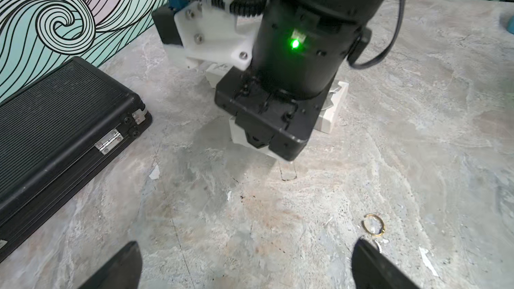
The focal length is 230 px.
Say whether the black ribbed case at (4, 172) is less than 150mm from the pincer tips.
No

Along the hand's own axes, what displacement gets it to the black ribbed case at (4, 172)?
293mm left, 95mm down and 158mm forward

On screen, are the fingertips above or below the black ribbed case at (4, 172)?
Below

